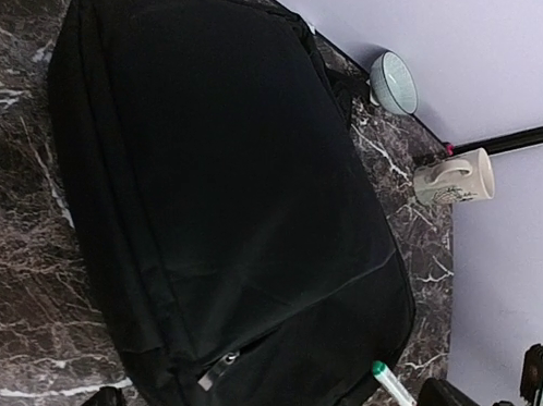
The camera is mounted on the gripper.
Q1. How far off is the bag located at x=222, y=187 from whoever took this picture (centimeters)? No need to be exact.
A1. 25

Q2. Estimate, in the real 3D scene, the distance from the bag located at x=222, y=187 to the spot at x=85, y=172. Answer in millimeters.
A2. 91

